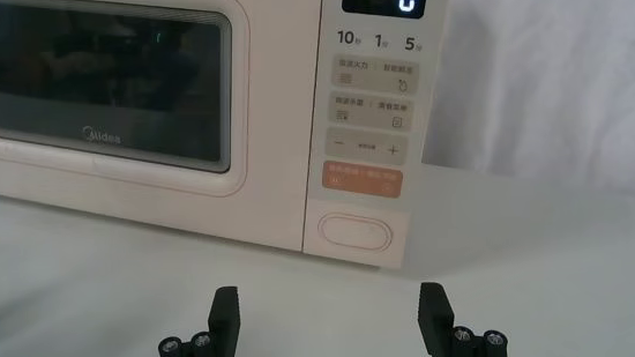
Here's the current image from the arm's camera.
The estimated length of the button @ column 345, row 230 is 2.3 in.
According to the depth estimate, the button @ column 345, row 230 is 14.1 in from the camera.
